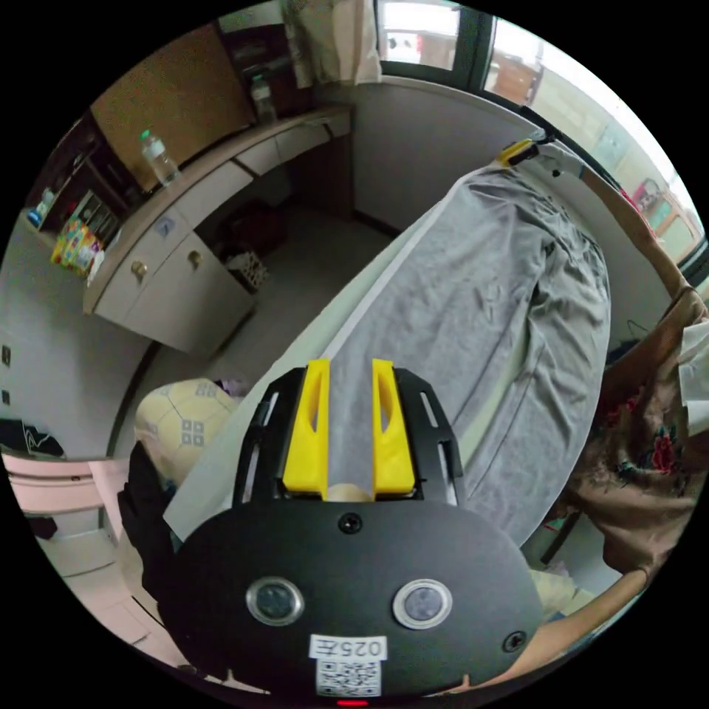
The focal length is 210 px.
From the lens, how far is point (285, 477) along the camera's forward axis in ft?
0.20

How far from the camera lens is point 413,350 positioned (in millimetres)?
210

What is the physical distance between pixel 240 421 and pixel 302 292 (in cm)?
96.2

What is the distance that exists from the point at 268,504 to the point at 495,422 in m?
0.24

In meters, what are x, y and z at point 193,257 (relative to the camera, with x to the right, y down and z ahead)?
(-0.549, -0.349, 0.505)

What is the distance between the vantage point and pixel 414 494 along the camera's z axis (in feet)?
0.20

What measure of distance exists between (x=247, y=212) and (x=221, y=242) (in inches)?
9.41

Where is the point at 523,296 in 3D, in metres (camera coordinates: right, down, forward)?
(0.235, -0.093, 0.230)

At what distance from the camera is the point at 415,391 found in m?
0.09

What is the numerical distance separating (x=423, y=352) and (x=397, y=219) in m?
1.10

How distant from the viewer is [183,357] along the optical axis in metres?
0.96

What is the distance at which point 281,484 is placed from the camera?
0.06 metres

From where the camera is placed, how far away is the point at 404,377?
4.02 inches

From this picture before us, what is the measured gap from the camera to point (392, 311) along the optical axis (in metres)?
0.22

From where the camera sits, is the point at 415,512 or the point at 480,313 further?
the point at 480,313

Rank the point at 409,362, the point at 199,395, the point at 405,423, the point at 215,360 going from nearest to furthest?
1. the point at 405,423
2. the point at 409,362
3. the point at 199,395
4. the point at 215,360

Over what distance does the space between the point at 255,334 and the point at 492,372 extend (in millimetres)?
1047

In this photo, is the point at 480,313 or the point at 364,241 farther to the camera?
the point at 364,241

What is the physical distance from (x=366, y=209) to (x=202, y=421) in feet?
4.20

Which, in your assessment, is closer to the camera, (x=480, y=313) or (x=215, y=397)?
(x=480, y=313)

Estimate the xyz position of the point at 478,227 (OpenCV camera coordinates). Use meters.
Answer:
(0.196, -0.217, 0.260)

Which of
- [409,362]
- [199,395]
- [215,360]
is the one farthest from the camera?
[215,360]

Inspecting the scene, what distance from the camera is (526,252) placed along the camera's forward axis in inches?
9.70
